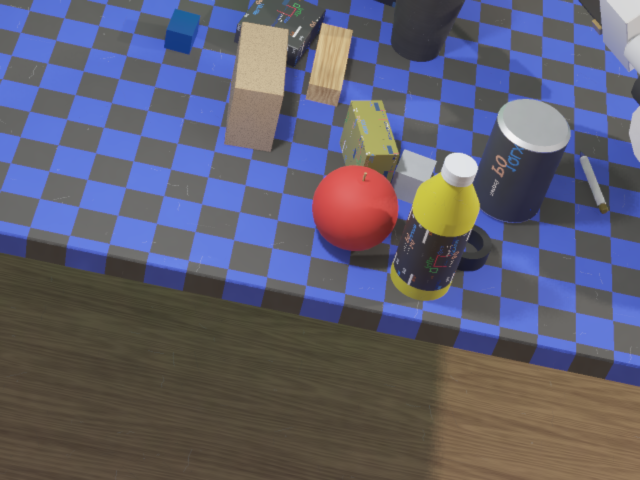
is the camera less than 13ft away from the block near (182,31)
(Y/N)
Y
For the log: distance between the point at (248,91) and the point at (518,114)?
It comes to 0.9ft.
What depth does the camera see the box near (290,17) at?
That's 5.3ft.
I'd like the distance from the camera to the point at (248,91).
Estimated at 4.8ft.
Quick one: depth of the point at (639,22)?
It's roughly 5.1ft from the lens.
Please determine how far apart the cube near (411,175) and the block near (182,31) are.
Roughly 1.0ft in a straight line.
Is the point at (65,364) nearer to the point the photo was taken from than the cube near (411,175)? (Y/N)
N
